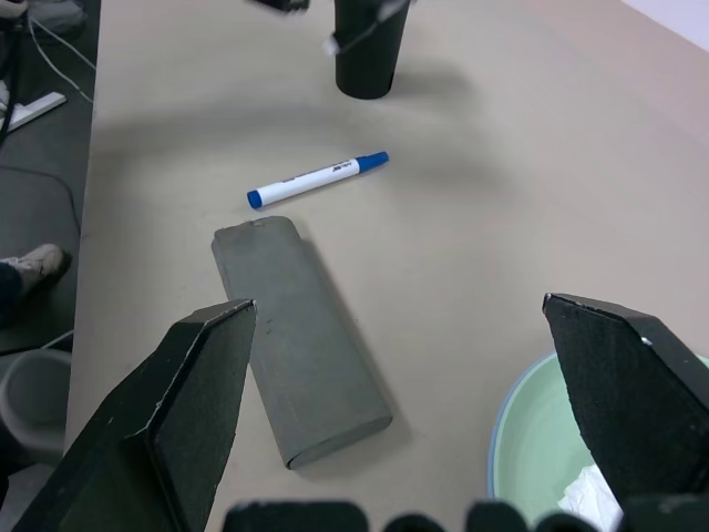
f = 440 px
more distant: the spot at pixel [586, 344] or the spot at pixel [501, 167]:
The spot at pixel [501, 167].
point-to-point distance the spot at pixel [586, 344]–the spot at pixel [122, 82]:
50.4 cm.
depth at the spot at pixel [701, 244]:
35.8 cm.
